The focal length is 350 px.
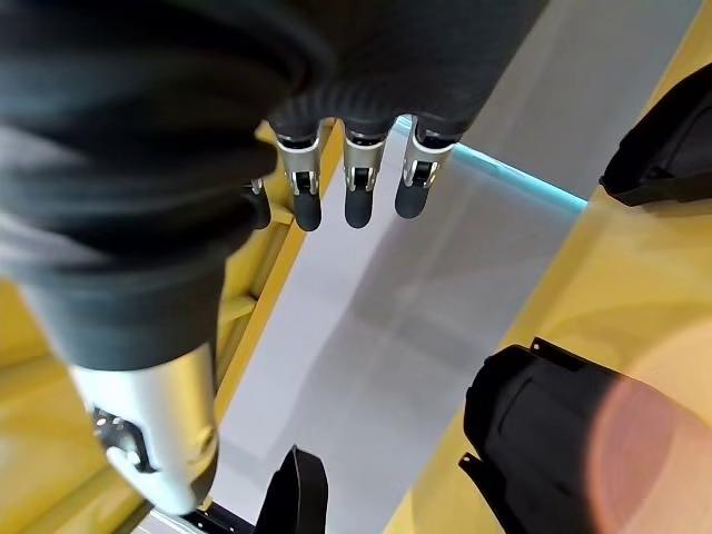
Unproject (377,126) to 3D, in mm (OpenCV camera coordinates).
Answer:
(14, -56, 125)

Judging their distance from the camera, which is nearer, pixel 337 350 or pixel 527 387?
pixel 527 387

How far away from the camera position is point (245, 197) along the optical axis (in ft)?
0.21

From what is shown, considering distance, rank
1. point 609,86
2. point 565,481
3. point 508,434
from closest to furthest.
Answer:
point 565,481 < point 508,434 < point 609,86

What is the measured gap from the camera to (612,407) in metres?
0.24

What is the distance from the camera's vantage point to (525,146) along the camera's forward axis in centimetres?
63.7

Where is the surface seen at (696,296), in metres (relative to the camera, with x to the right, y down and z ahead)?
(0.236, 0.008, 0.230)

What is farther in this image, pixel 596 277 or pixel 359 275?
pixel 359 275

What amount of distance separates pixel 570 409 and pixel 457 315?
1.413ft

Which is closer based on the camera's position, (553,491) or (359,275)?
(553,491)

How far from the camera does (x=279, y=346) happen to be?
786 mm

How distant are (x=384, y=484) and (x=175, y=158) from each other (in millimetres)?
866

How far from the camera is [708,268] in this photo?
0.757 ft

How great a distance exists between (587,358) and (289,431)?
2.166ft

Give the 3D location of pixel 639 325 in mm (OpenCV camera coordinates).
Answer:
(228, 31, 267)

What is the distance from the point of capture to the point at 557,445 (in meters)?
0.27

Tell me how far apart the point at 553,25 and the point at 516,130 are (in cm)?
17.8

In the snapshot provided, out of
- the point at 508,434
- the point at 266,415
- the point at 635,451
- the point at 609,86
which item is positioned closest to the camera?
the point at 635,451

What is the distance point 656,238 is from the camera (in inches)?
11.51

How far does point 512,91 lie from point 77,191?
29.65 inches

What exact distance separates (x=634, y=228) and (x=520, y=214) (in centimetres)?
34.2

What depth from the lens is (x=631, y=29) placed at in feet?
1.89

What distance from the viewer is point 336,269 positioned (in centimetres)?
73.8
